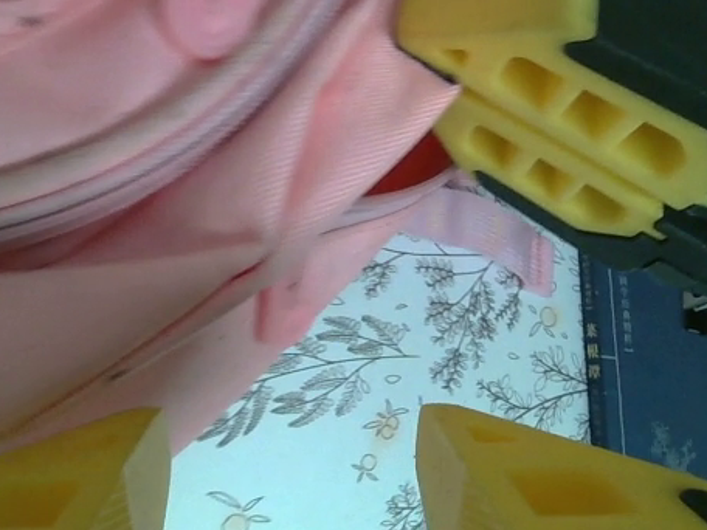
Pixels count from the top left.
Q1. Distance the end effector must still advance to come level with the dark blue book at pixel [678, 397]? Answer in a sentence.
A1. Only counting the approach direction, the dark blue book at pixel [678, 397] is forward of the fingertip plane by 14cm.

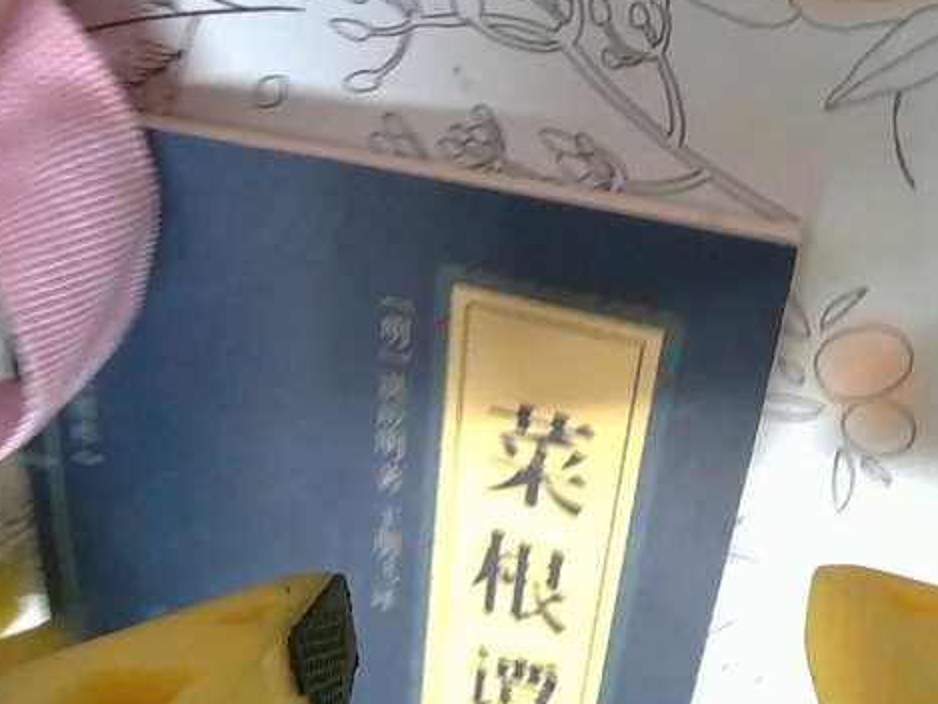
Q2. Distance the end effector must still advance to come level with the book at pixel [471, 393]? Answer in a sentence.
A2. Only counting the approach direction, the book at pixel [471, 393] is forward of the fingertip plane by 3cm.

